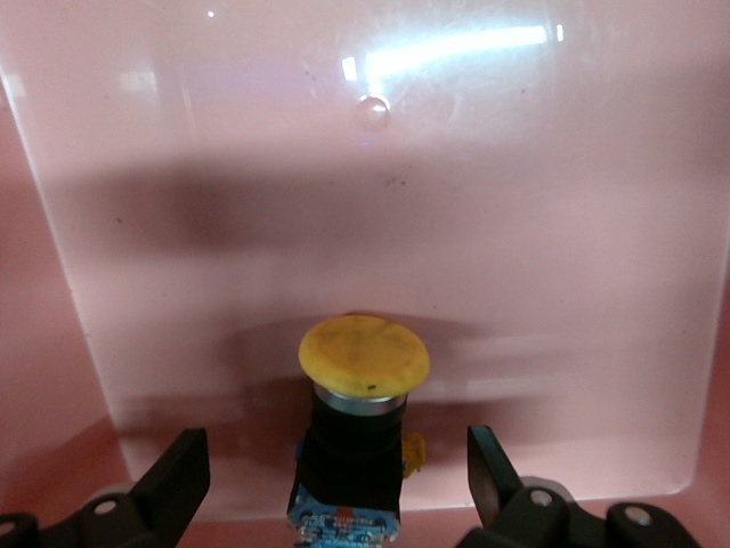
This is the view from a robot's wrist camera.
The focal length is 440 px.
Could you estimate how far the surface at (696, 513) is from the camera, in centimeters? Roughly is fine. Digits only.
16

Could you estimate how far the surface at (53, 148) is from the camera, in centimeters? Roughly is fine. Digits only.
14

Could you estimate how far the surface at (88, 349) is from the camera, in centimeters? Roughly is fine. Digits only.
16

Could you estimate how far the surface at (599, 80) is from the camera, in centimeters? Roughly is fine. Digits only.
13

Could you estimate how far the surface at (624, 498) is from the camera, in centimeters? Roughly is fine. Digits only.
18

